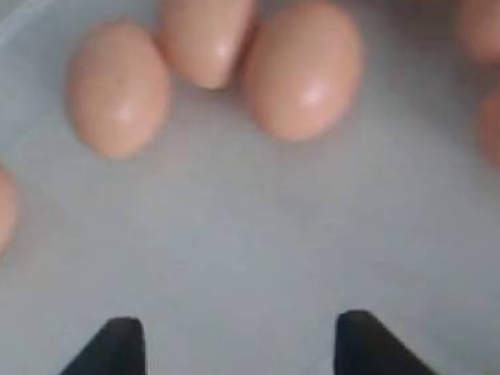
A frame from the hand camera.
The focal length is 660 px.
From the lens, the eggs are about 24 cm away.
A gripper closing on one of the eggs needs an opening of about 5 cm.
